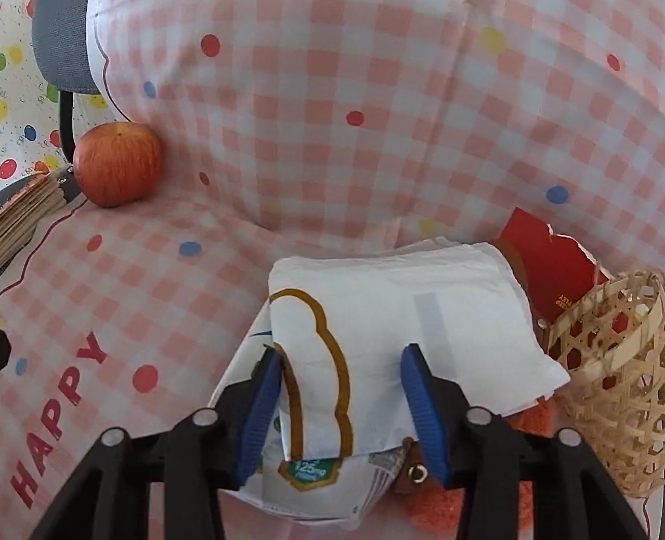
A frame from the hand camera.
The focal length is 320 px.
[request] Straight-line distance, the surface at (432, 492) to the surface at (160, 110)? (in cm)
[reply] Around 29.0 cm, point to point.
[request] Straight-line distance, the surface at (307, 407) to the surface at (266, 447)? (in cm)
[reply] Around 2.1 cm, point to point.
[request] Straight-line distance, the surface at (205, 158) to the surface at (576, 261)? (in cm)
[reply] Around 27.1 cm, point to point.
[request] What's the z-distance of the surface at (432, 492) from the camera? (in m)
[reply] About 0.098 m from the camera.
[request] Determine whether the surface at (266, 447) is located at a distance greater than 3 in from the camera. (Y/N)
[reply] Y
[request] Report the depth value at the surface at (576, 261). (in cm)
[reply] Estimated at 16.4 cm.
